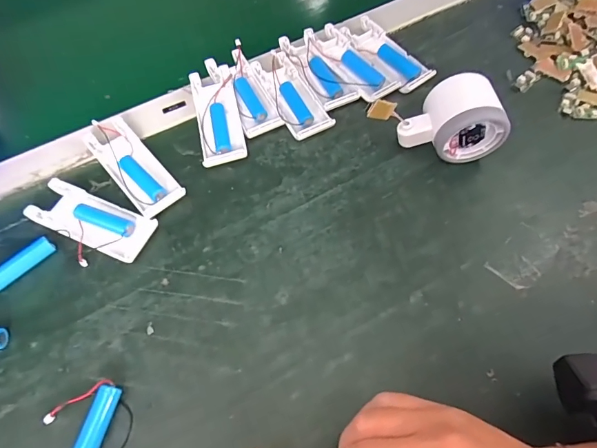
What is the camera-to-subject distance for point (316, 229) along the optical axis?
335 mm

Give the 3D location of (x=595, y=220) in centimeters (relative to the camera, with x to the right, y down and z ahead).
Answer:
(24.2, -0.3, 33.1)

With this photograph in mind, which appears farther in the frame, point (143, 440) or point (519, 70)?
point (519, 70)

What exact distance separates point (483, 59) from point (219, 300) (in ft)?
1.200

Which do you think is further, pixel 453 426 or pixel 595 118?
pixel 595 118

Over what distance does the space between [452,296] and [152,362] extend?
0.730 ft

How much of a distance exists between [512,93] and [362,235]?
0.222m

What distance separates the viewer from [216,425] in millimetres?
263

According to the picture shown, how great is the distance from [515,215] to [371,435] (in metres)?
0.223

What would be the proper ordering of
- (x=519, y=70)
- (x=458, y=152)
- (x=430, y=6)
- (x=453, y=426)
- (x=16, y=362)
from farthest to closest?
1. (x=430, y=6)
2. (x=519, y=70)
3. (x=458, y=152)
4. (x=16, y=362)
5. (x=453, y=426)

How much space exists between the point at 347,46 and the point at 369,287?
258mm

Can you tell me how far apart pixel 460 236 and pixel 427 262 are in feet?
0.127

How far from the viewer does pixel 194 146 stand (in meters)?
0.378

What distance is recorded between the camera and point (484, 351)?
0.283 metres

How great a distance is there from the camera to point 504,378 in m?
0.275

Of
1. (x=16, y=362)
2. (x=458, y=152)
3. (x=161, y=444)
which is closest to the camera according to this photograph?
(x=161, y=444)

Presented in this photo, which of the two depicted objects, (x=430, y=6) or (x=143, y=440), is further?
(x=430, y=6)

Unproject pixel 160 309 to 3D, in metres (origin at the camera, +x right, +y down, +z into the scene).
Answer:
(-0.104, 0.064, 0.304)

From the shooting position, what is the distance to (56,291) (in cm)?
31.0

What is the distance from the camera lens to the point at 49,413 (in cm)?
26.6

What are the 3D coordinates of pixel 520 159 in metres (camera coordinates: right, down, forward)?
(0.198, -0.057, 0.362)

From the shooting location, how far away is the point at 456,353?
0.284 meters

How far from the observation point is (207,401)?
0.270 meters
